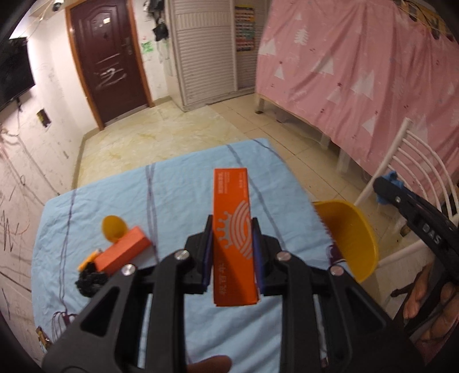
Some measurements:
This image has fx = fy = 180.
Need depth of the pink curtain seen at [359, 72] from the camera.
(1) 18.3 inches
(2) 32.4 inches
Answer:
(2)
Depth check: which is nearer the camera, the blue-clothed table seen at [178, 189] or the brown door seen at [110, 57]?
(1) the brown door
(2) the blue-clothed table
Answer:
(2)
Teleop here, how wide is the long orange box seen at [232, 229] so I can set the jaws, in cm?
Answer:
2.3 centimetres.
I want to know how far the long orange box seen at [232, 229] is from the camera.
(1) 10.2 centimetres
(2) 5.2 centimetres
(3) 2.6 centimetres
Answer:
(1)
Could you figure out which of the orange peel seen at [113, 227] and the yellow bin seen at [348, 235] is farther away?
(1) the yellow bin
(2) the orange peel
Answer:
(1)
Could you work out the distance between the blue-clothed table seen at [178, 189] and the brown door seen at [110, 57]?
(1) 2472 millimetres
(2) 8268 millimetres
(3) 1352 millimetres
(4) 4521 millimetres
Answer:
(1)
